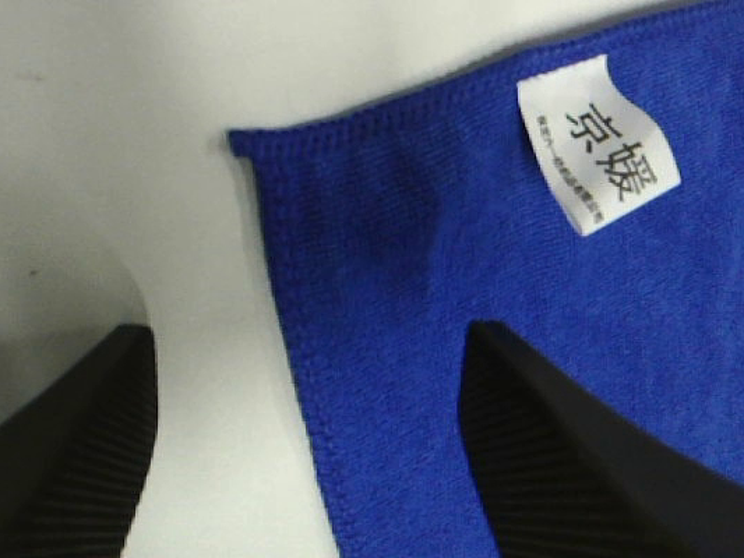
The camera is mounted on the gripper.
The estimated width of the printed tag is 1.0 inches.
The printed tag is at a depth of 5.7 inches.
